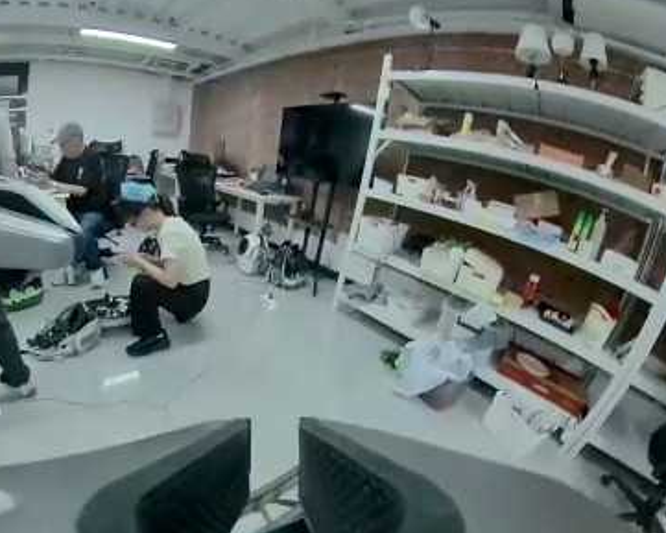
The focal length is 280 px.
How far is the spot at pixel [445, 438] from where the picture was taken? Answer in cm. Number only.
131.2

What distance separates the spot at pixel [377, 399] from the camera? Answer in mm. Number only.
1485

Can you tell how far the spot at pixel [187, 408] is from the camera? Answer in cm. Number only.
106.7

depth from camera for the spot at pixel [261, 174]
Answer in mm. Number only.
3148

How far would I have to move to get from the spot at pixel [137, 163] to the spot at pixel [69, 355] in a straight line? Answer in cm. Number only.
423.9

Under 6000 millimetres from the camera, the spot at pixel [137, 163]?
yep

